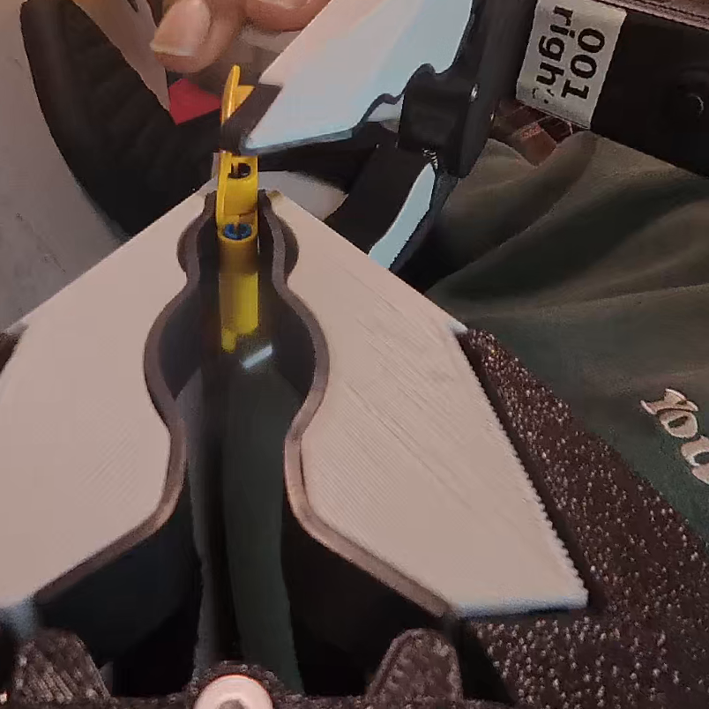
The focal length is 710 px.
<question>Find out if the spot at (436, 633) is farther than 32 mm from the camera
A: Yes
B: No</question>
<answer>A: Yes</answer>
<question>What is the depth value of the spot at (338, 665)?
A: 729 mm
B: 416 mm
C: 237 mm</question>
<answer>C: 237 mm</answer>
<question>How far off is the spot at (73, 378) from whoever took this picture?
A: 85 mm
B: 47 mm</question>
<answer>A: 85 mm</answer>
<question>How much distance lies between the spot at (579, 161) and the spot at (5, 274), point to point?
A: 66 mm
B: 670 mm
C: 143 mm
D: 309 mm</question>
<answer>D: 309 mm</answer>
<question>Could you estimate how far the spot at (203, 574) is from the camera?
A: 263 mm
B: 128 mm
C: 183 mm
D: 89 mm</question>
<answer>A: 263 mm</answer>
